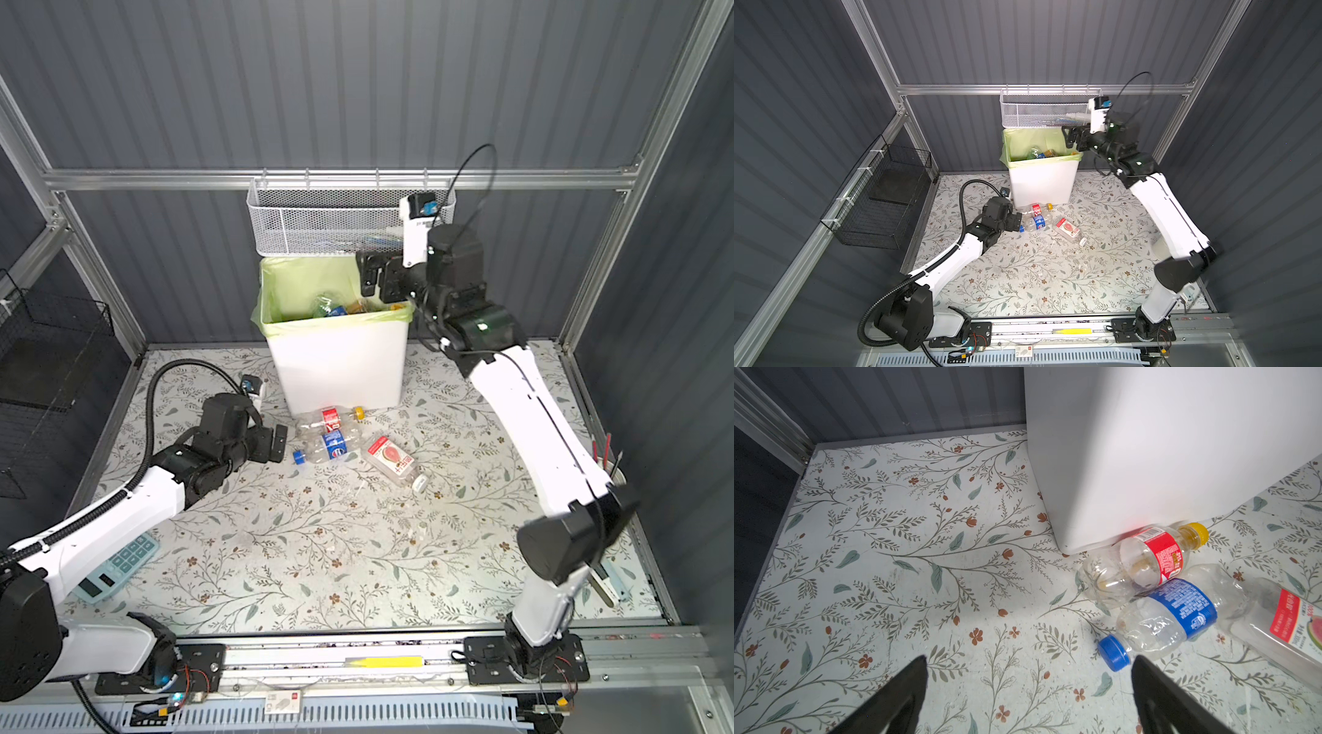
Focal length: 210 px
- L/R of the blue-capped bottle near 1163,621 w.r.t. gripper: right
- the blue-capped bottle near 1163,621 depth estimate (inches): 8
